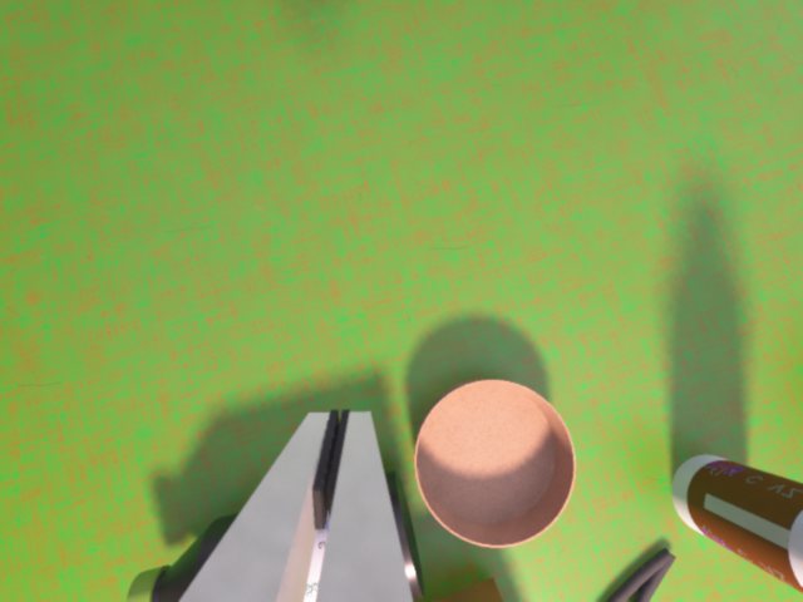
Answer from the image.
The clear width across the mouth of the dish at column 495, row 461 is 0.093m.
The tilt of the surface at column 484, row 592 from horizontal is 90 deg.
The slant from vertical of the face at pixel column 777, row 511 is 0 deg.
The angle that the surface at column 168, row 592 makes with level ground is 40 deg.
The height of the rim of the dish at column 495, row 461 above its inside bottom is 0.028m.
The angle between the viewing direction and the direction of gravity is 8 deg.
